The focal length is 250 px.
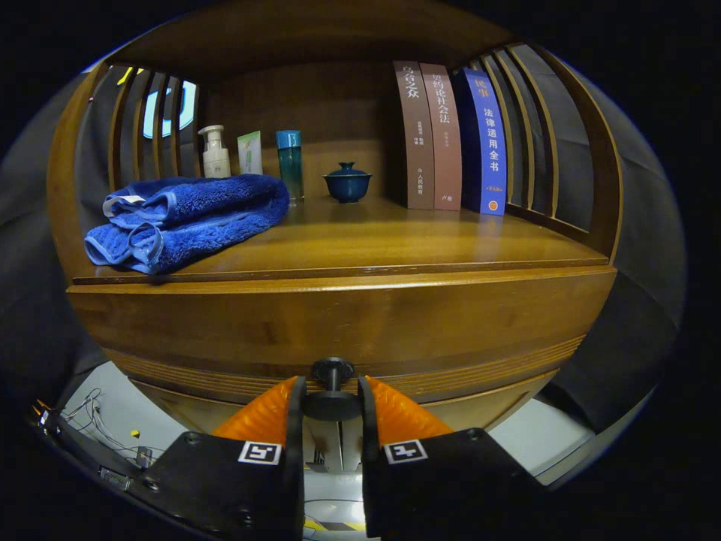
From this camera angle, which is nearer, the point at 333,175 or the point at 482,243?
the point at 482,243

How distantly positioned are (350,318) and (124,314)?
0.164 meters

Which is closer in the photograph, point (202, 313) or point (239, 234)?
point (202, 313)

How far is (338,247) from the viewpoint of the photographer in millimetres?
162

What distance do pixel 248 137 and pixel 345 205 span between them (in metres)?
0.207

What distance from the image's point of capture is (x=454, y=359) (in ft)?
0.461

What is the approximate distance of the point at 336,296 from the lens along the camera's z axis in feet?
0.385

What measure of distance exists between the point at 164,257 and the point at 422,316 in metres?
0.156

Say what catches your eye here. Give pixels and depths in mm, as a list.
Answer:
- folded fluffy blue towel (189, 219): 148 mm
- tall teal bottle (290, 165): 339 mm
- shiny brown wooden countertop (388, 240): 174 mm
- closed drawer (336, 323): 123 mm
- drawer knob (332, 373): 126 mm
- pale green-and-white tube (250, 152): 314 mm

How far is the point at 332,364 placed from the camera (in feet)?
0.426

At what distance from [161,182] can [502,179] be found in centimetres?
43.4

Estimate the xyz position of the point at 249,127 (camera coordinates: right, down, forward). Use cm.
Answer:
(-20.3, -32.4, 36.3)

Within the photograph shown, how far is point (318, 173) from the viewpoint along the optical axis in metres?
0.424

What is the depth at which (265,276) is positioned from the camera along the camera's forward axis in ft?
0.414

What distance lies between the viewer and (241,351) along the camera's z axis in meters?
0.127

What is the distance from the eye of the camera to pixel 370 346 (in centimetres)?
13.0

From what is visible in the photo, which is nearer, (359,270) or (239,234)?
(359,270)

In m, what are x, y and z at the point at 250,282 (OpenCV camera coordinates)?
(-0.059, 0.007, 0.123)
